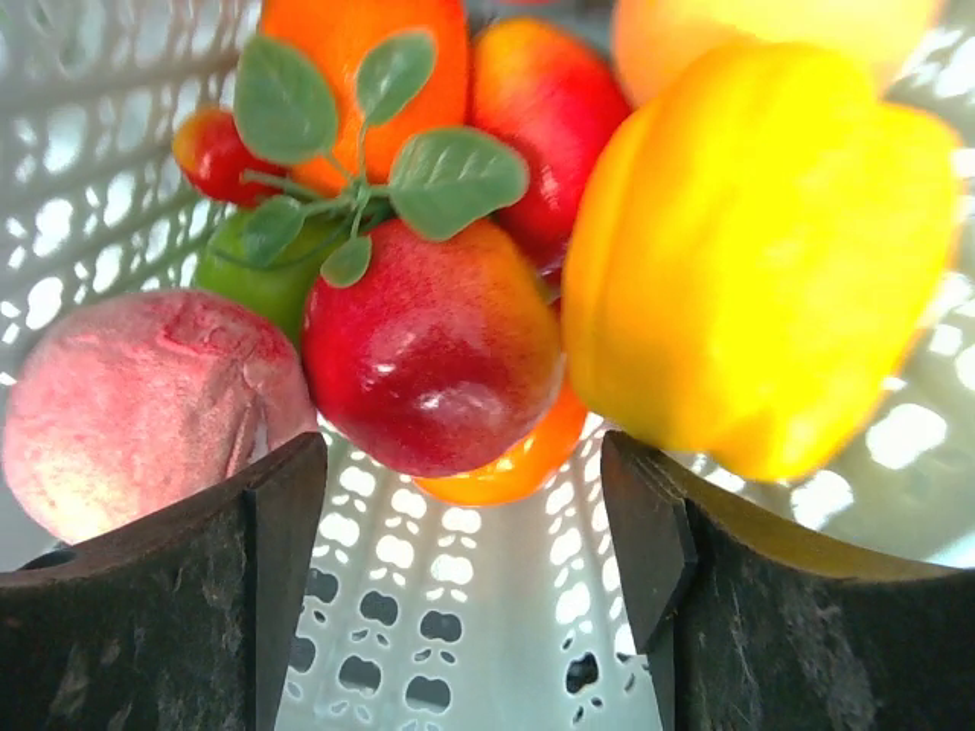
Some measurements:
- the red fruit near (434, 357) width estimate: 66 mm.
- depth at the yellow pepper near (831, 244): 115 mm.
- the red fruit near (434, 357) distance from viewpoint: 145 mm.
